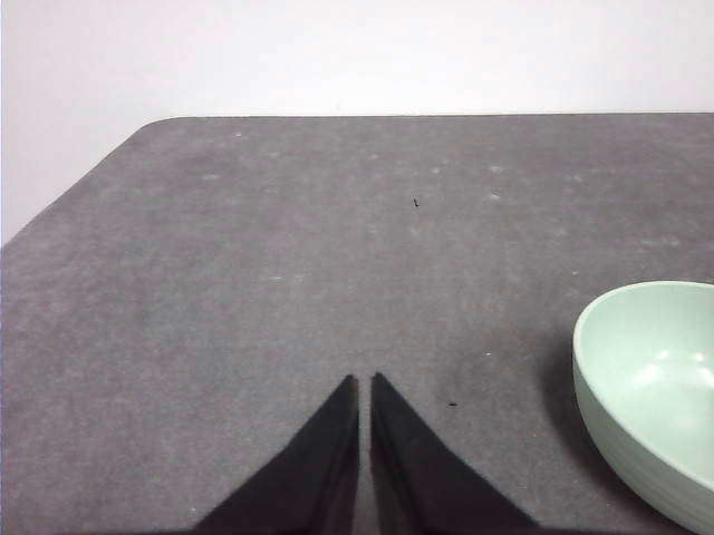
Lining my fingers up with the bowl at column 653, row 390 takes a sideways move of 15.1 centimetres to the right.
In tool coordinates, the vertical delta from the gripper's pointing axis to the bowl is 8.4 centimetres down.
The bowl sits 26.9 centimetres from the camera.
